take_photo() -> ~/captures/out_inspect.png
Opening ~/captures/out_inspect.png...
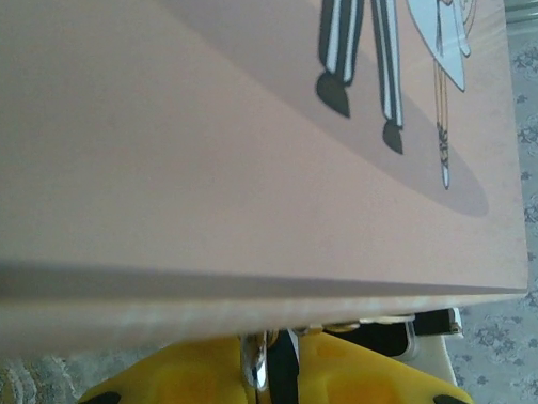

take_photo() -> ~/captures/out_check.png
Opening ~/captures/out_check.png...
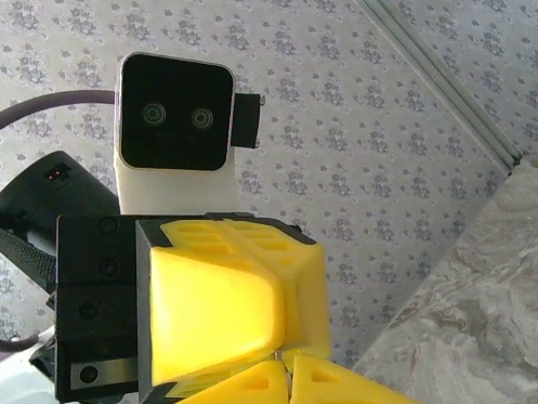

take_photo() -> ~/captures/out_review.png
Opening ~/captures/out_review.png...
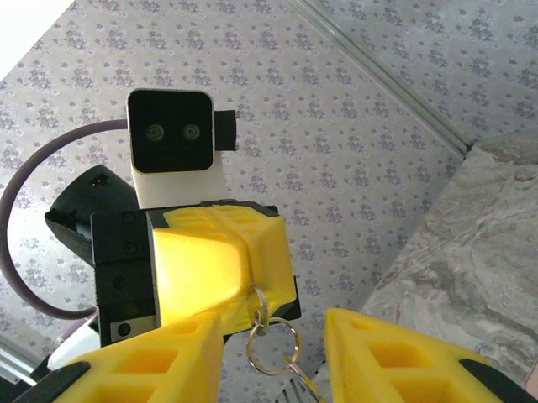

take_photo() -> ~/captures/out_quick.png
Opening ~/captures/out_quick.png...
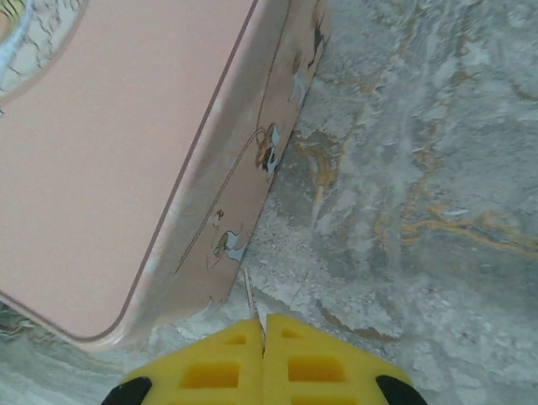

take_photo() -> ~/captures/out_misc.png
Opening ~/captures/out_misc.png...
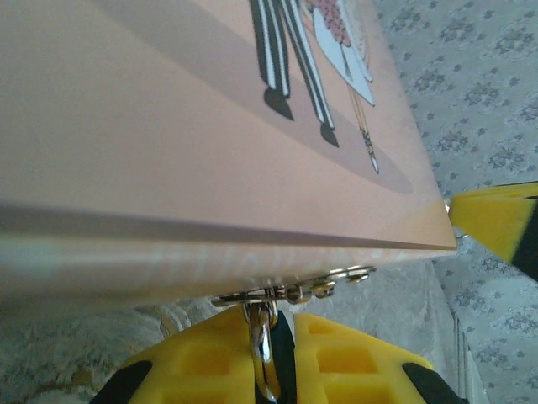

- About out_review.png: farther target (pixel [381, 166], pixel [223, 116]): Pixel [381, 166].
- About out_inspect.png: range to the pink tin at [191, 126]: 4 cm.
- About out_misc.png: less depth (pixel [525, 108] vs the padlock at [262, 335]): The padlock at [262, 335].
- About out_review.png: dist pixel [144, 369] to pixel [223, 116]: 13 cm.
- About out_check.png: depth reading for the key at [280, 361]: 9 cm.
